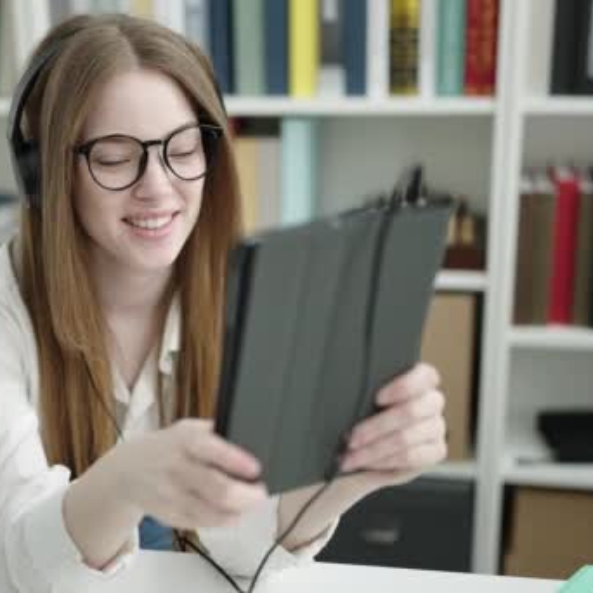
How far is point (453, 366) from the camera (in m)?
1.917
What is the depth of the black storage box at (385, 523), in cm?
193.7
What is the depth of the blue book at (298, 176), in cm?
193.9
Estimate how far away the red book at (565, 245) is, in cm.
185.7
